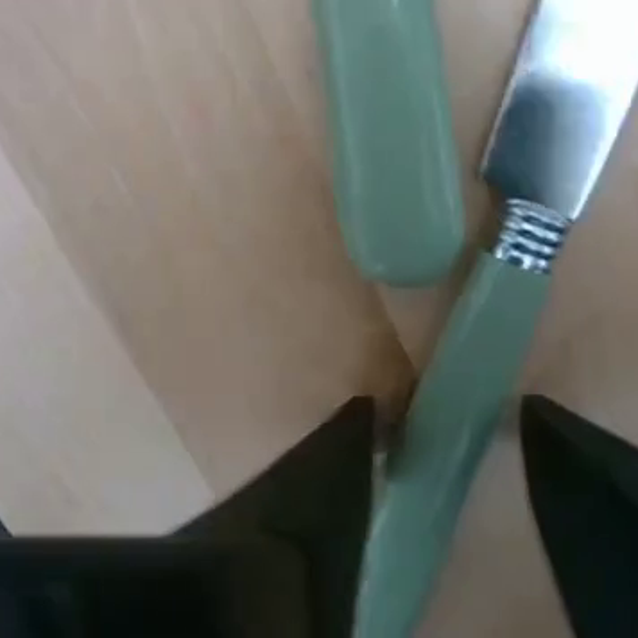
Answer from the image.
<question>If the robot collected items in top-down order as shown in the photo, which of the light green handle at (468, 380) or the knife at (569, 72) would be collected later?
A. the light green handle B. the knife</question>
<answer>A. the light green handle</answer>
<question>A curtain drawn sideways across the camera's view hides the light green handle at (468, 380) sooner than the knife at (569, 72). Was it drawn from the right or left?
A. left B. right</question>
<answer>A. left</answer>
<question>If a horizontal line swept up the image from its bottom edge, which would it touch first, the knife at (569, 72) or the light green handle at (468, 380)?
A. the knife B. the light green handle</question>
<answer>B. the light green handle</answer>
<question>With columns numbered from the left edge, is the column shift that would bring the light green handle at (468, 380) to the centre negative or positive?
A. negative B. positive</question>
<answer>A. negative</answer>
<question>Right or left: which direction should I push the knife at (569, 72) to widen its gap from the photo's centre line?
A. left B. right</question>
<answer>B. right</answer>
